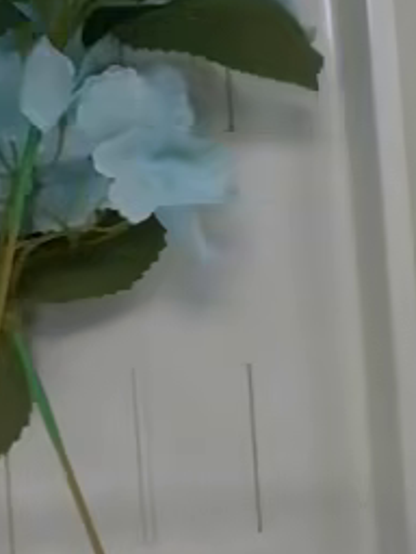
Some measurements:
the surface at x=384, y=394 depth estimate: 14 in
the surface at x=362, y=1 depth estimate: 14 in
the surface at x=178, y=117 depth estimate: 13 in
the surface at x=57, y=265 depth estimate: 13 in
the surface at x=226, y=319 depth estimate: 15 in
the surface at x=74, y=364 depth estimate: 14 in
